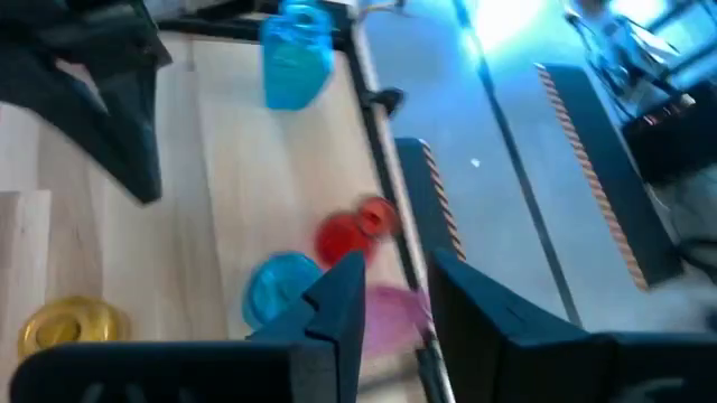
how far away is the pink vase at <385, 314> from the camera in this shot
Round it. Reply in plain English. From where the picture was taken, the pink vase at <385, 314> is about 31 cm away.
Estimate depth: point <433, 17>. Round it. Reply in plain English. The picture puts point <433, 17> at a depth of 210 cm.
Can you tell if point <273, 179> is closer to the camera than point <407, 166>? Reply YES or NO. YES
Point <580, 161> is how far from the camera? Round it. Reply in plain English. In camera coordinates, point <580, 161> has a depth of 212 cm.
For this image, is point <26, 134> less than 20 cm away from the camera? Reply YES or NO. NO
